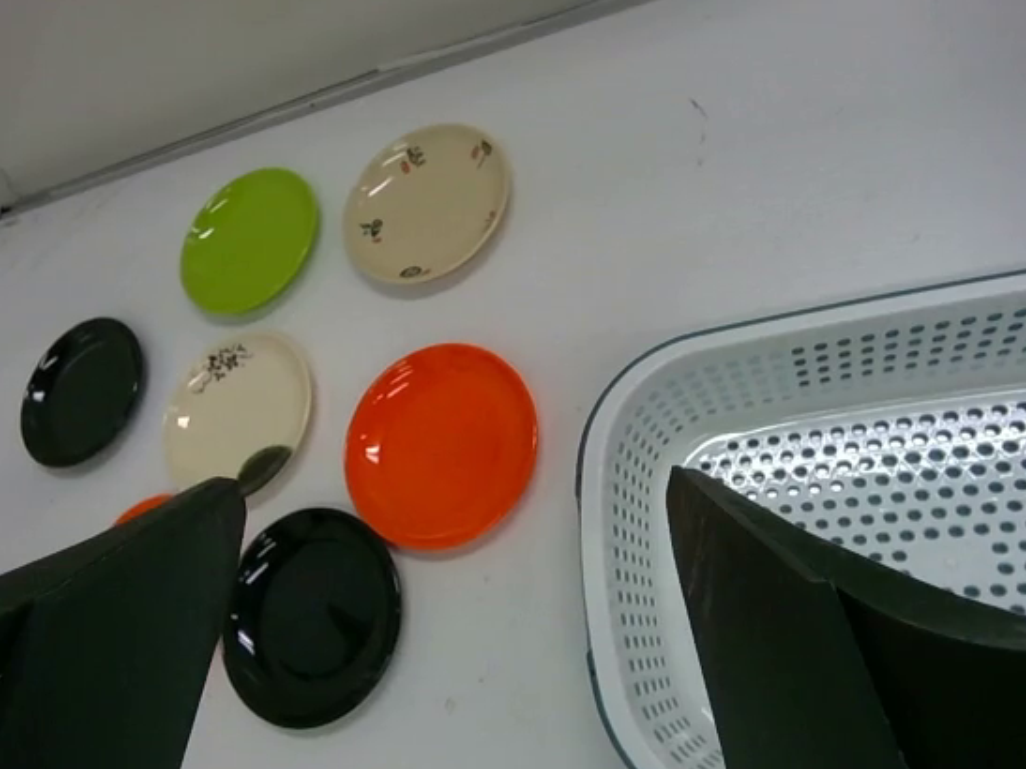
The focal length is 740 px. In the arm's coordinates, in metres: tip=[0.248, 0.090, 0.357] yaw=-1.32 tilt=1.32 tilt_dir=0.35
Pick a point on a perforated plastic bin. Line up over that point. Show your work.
Perforated plastic bin: at (903, 424)
Where the gripper would land: (698, 645)
Gap right in the image ≈ 0.132 m
Gap up in the image ≈ 0.114 m
Image right, in the arm's axes = (cos(yaw), sin(yaw)) = (cos(-1.32), sin(-1.32)) = (0.248, -0.969)
Image up, in the arm's axes = (-sin(yaw), cos(yaw)) = (0.969, 0.248)
Move = gap right · image right + gap up · image up = 0.132 · (0.248, -0.969) + 0.114 · (0.969, 0.248) = (0.143, -0.100) m
New position = tip + move = (0.248, 0.090) + (0.143, -0.100) = (0.391, -0.010) m
Distance to move = √(0.143² + (-0.100)²) = 0.174 m
Lined up before moving (within 0.02 m)? 0.174 ≥ 0.02, so no
